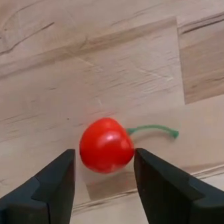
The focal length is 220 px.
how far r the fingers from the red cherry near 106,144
roughly 0.010 m
